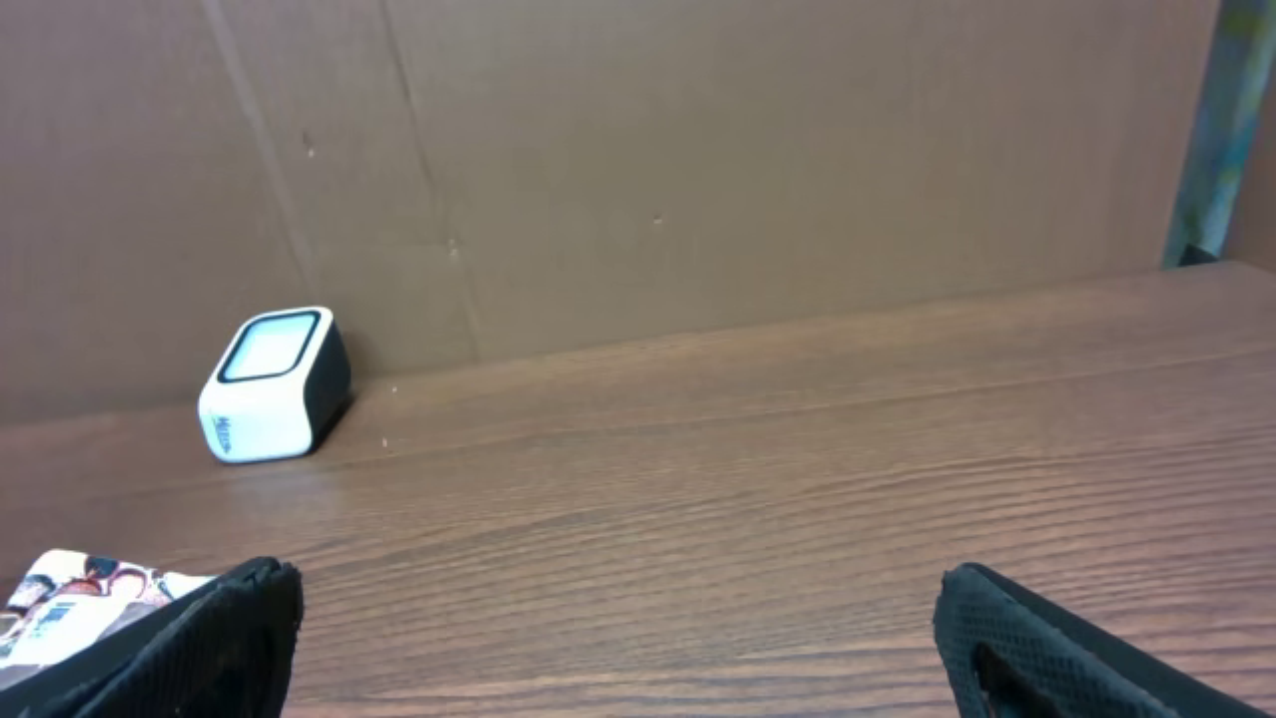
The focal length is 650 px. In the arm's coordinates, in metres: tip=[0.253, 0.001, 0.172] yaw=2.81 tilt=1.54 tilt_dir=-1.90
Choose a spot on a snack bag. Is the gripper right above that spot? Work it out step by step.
Snack bag: pixel (80, 601)
Going straight down, the gripper lands: below the image
Offset right in the image ~ -0.315 m
Offset up in the image ~ 0.175 m
Image right, in the arm's axes = (cos(yaw), sin(yaw)) = (cos(2.81), sin(2.81)) = (-0.946, 0.326)
Image up, in the arm's axes = (-sin(yaw), cos(yaw)) = (-0.326, -0.946)
Move = offset right * image right + offset up * image up = -0.315 * (-0.946, 0.326) + 0.175 * (-0.326, -0.946) = (0.241, -0.268) m
New position = tip + move = (0.253, 0.001) + (0.241, -0.268) = (0.494, -0.267) m
Length of the move = sqrt(0.241**2 + (-0.268)**2) = 0.360 m
Lined up (within 0.02 m)? 0.360 >= 0.02, so no
